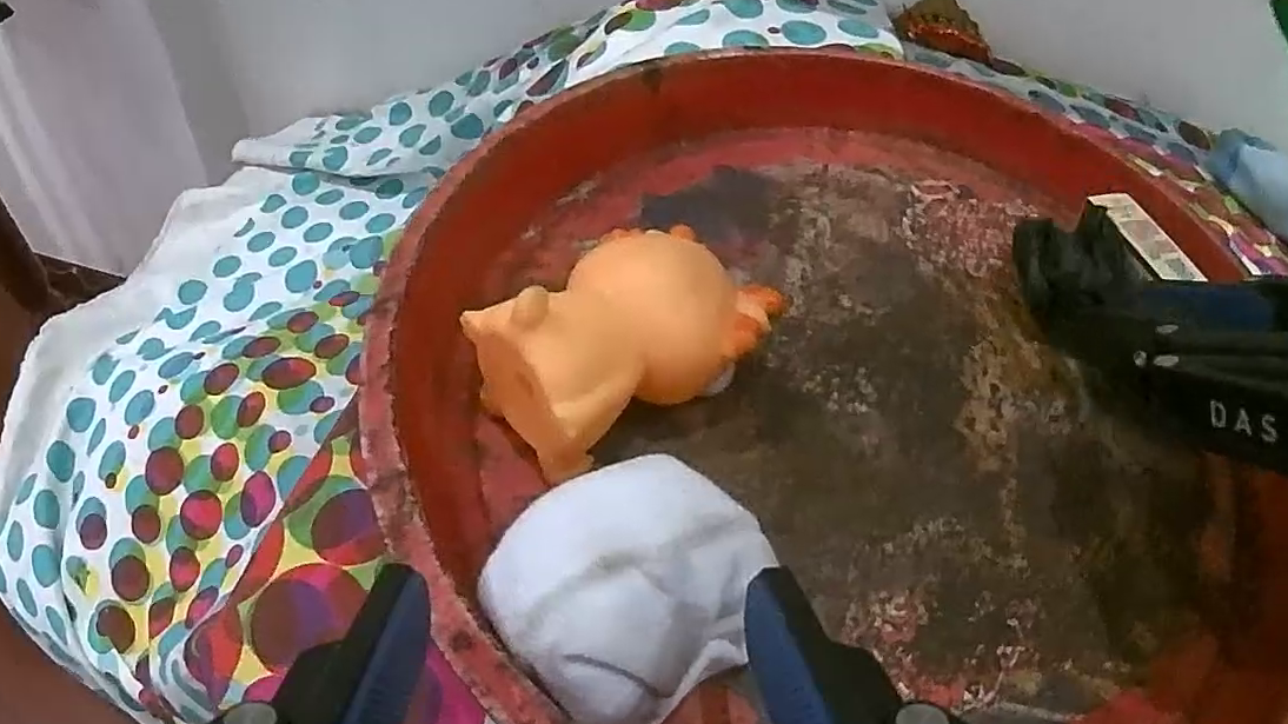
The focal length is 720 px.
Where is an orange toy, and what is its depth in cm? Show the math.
Position in the image: (645, 319)
Endpoints: (577, 262), (666, 404)
Size in pixels = √((666 − 577)² + (404 − 262)²) = 168 px
True size ≈ 4.5 cm
Depth = focal length × true size / size in pixels = 720 × 4.5 / 168 = 19.3 cm
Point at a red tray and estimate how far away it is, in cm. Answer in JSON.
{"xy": [1057, 573], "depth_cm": 16.9}
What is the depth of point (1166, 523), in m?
0.174
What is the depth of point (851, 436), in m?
0.204
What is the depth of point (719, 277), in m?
0.196
